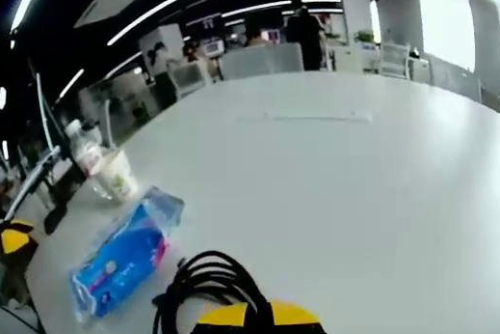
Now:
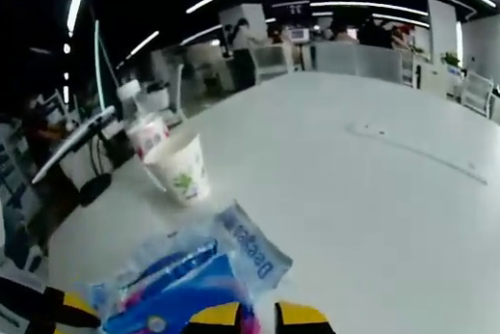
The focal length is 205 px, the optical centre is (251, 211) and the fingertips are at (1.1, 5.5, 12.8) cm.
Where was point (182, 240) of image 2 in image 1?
[122, 219]
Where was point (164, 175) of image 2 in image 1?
[105, 180]
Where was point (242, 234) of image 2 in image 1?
[155, 199]
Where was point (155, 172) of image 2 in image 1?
[99, 179]
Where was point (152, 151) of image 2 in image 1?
[95, 167]
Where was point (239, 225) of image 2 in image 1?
[154, 195]
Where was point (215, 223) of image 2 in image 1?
[141, 202]
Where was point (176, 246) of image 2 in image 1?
[119, 224]
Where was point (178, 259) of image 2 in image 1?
[120, 228]
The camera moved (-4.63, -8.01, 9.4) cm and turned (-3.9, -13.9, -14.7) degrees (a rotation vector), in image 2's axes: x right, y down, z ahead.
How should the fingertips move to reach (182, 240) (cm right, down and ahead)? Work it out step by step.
Same point in image 1: (122, 219)
Lens distortion: too large to triangulate
Depth ~ 21.0 cm
Right of the camera ~ -7.4 cm
Down from the camera ~ 3.1 cm
From the fingertips = (right, down, depth) - fingertips = (-7.4, 3.1, 21.0) - (1.1, 5.5, 12.8) = (-8.5, -2.4, 8.2) cm
Is that point where the fingertips would close? no
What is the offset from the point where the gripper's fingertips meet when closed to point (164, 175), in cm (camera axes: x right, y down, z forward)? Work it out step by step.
Same point in image 1: (105, 180)
Lens distortion: too large to triangulate
Depth ~ 21.7 cm
Right of the camera ~ -9.9 cm
Down from the camera ~ -4.2 cm
From the fingertips = (right, down, depth) - fingertips = (-9.9, -4.2, 21.7) - (1.1, 5.5, 12.8) = (-11.0, -9.7, 8.9) cm
Is that point where the fingertips would close? no
